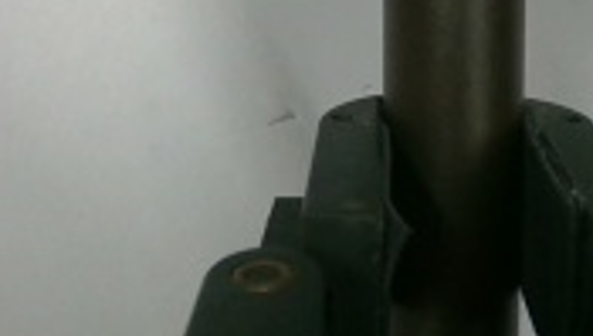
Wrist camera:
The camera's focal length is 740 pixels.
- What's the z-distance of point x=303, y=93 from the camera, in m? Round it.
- It's about 0.16 m away.
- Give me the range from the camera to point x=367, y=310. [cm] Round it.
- Approximately 7 cm.
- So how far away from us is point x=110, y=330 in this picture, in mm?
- Close to 165 mm.
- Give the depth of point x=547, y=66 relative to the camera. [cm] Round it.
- It's roughly 16 cm from the lens.
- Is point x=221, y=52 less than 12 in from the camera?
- Yes.
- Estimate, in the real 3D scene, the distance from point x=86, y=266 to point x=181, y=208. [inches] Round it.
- The distance is about 1 in.
